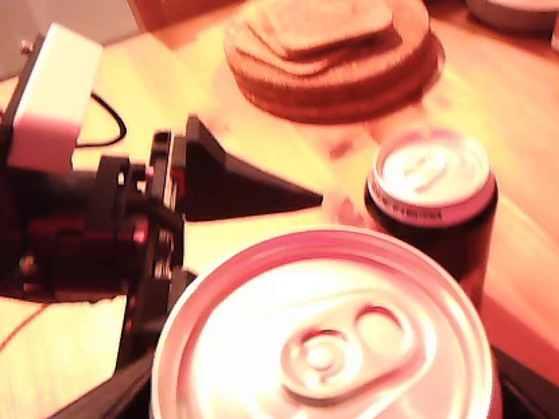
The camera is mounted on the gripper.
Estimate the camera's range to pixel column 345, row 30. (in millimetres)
505 mm.
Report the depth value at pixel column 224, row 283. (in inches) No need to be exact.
4 in.
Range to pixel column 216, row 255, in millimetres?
419 mm.
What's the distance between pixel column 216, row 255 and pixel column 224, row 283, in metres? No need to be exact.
0.31 m.
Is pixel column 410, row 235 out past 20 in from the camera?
Nope.
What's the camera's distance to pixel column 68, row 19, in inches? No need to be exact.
70 in.
